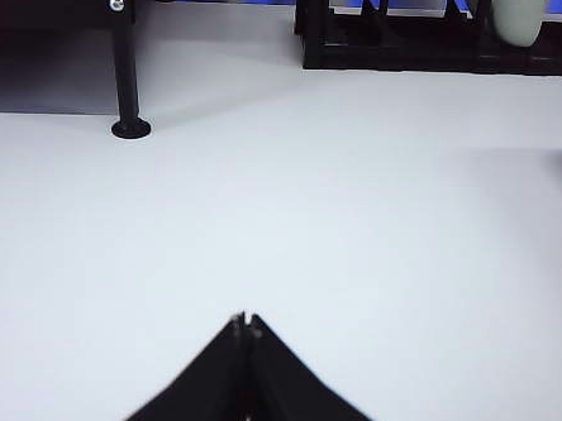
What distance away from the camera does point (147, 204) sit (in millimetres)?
342

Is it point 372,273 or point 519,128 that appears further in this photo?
point 519,128

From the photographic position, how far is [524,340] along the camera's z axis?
27.5 centimetres

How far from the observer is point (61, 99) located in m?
0.453

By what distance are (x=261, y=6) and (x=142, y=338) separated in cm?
55.1

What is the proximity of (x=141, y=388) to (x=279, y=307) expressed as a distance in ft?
0.254

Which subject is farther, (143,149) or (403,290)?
(143,149)

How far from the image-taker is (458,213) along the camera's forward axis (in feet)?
1.179

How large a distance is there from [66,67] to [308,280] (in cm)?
33.8

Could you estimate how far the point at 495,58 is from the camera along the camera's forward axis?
0.554 m

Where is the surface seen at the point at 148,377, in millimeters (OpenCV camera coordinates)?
(-56, 70, 238)

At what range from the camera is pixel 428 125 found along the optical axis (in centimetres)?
45.9

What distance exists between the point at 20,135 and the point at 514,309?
334mm

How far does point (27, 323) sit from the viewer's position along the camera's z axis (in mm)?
257

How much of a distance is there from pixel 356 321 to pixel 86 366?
124 mm

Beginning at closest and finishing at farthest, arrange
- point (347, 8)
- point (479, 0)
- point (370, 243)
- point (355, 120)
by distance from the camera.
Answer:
point (370, 243), point (355, 120), point (479, 0), point (347, 8)

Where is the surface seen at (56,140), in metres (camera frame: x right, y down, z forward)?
(-0.158, -0.049, 0.398)

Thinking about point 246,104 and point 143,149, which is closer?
point 143,149

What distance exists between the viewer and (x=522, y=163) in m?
0.418

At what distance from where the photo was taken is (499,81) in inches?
21.52

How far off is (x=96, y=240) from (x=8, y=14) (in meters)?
0.154

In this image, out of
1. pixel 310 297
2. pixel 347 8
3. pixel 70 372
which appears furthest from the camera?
pixel 347 8

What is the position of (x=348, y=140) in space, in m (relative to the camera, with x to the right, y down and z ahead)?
(0.050, -0.052, 0.429)
